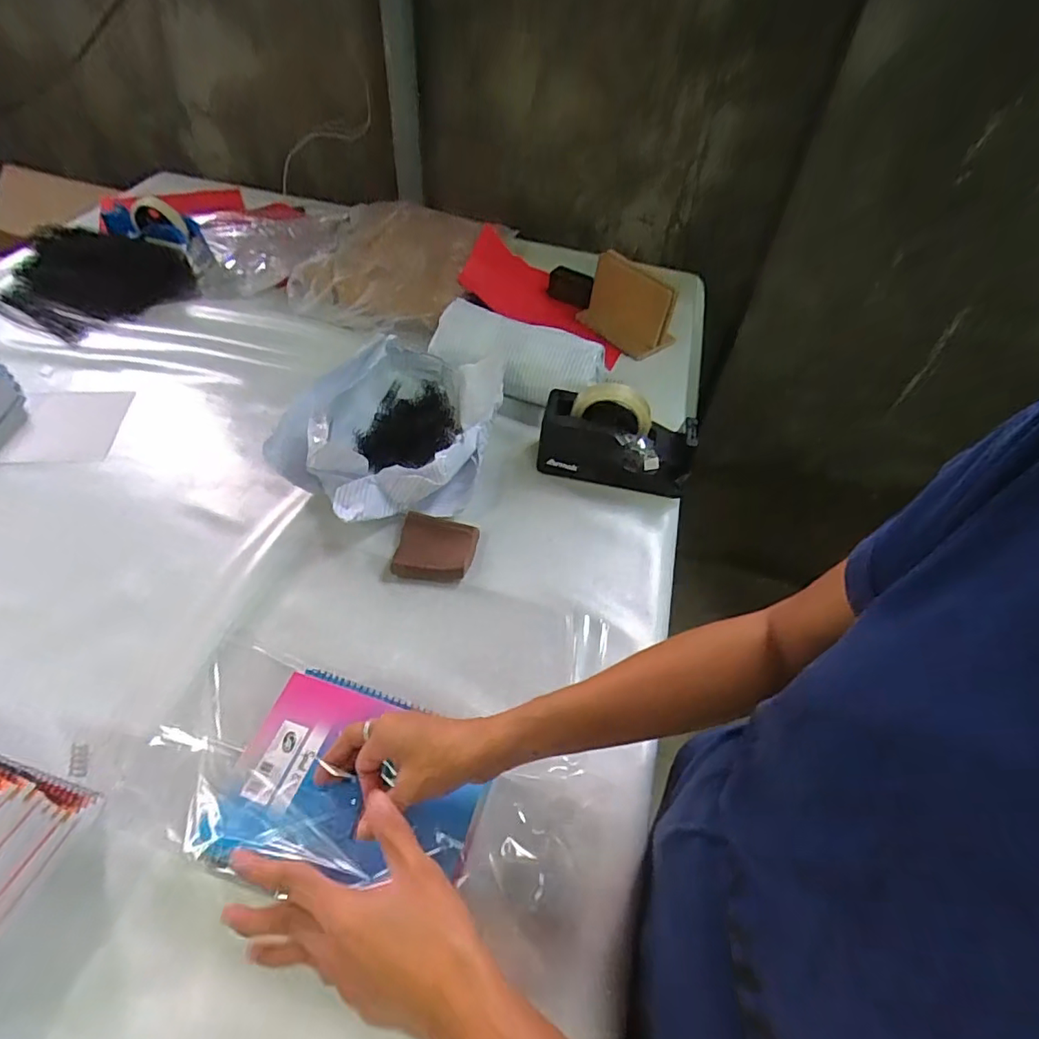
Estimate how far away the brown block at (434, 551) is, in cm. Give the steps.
Edge pixels: (399, 540), (473, 559)
Physical size ≈ 9.1 cm
Apparent size = √((473 − 399)² + (559 − 540)²) = 76 px
Focal length ≈ 540 px
Distance = focal length × physical size ÷ apparent size = 540 × 9.1 ÷ 76 = 64.7 cm
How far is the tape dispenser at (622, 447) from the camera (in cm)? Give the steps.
Edge pixels: (540, 429), (693, 460)
Physical size ≈ 20.5 cm
Apparent size = √((693 − 540)² + (460 − 429)²) = 156 px
Distance = focal length × physical size ÷ apparent size = 540 × 20.5 ÷ 156 = 71.0 cm
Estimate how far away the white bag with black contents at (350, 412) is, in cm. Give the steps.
Edge pixels: (263, 445), (486, 443)
Physical size ≈ 29.3 cm
Apparent size = √((486 − 263)² + (445 − 443)²) = 223 px
Distance = focal length × physical size ÷ apparent size = 540 × 29.3 ÷ 223 = 71.0 cm
